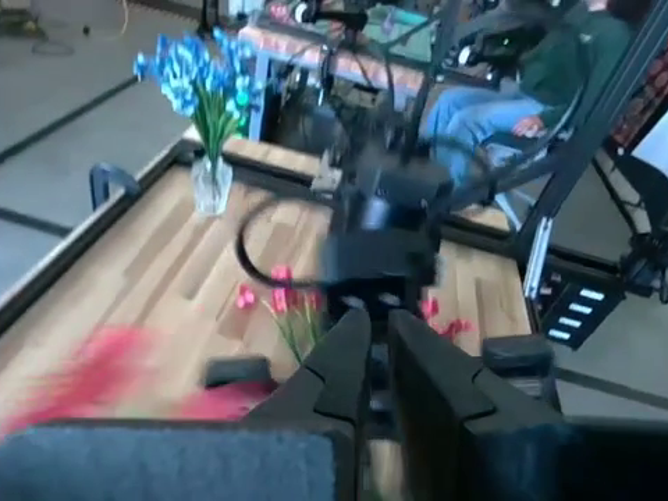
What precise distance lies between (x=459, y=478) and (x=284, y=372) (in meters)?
0.57

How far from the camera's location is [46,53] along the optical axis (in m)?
3.17

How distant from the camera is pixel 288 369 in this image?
23.87 inches

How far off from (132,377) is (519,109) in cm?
175.5

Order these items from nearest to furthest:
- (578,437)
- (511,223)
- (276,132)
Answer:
1. (578,437)
2. (511,223)
3. (276,132)

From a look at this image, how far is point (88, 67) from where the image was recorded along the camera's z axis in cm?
313.7

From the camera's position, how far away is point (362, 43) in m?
1.86

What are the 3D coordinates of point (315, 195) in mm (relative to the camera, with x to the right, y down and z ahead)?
(-38, -111, 917)

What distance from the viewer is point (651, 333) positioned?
7.287ft

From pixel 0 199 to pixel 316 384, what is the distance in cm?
241.1

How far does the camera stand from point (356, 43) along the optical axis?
1.85 meters

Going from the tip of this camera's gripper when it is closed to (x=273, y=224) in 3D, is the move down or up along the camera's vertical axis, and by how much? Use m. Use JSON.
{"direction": "up", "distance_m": 0.068}

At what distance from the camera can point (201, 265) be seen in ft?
2.37

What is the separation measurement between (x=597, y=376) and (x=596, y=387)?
0.07 meters

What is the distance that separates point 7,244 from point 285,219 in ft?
4.98

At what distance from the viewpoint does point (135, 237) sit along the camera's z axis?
0.74m

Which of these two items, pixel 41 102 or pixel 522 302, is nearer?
pixel 522 302

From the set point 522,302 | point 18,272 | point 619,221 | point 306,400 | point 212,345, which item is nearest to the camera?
point 306,400

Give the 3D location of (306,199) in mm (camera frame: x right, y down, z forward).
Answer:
(-55, -103, 920)

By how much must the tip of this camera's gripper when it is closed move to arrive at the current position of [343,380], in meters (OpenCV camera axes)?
(-0.010, 0.000, -0.041)

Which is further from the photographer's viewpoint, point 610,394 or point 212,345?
point 610,394

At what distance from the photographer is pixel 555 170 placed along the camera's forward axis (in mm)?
788

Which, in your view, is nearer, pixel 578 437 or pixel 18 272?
pixel 578 437

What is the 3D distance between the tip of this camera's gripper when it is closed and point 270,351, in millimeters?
536

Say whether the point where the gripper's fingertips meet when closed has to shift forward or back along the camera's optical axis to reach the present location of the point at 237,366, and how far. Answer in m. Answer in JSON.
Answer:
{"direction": "forward", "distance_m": 0.132}

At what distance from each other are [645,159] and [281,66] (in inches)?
95.56

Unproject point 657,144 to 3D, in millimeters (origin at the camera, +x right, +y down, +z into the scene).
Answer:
(1998, -657, 2728)
